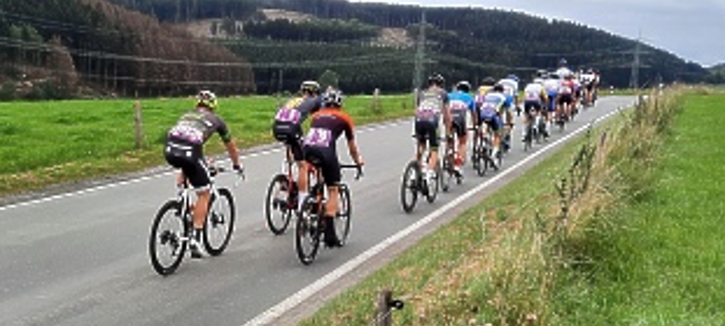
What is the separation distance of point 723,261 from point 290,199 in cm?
483

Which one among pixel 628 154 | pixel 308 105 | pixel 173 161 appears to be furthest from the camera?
pixel 628 154

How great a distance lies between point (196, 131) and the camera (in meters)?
8.77

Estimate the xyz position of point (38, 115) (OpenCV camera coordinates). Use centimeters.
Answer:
(-1054, -157, 2697)

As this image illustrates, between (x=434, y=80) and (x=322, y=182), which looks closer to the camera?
(x=322, y=182)

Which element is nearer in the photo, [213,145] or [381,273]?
[381,273]

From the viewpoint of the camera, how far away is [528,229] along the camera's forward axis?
7059 millimetres

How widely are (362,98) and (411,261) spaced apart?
4203 centimetres

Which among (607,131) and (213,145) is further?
(213,145)

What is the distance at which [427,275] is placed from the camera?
772 centimetres

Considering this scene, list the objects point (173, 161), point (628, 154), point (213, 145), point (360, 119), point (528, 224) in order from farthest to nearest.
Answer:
point (360, 119)
point (213, 145)
point (628, 154)
point (173, 161)
point (528, 224)

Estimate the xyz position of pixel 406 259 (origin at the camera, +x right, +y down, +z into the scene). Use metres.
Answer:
(0.46, 1.03, 9.04)

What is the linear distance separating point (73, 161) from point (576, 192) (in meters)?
11.1

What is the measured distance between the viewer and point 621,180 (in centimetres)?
1139

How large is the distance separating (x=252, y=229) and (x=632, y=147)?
688cm

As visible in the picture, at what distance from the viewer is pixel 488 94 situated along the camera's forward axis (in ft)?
61.3

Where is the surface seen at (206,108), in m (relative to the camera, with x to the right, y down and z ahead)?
(-1.71, -0.60, 9.24)

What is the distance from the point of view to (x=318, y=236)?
9.48m

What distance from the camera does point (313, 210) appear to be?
963cm

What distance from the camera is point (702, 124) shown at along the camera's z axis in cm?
2681

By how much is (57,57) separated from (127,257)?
73.9 metres

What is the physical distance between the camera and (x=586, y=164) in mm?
9924

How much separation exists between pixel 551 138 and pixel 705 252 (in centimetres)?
2087
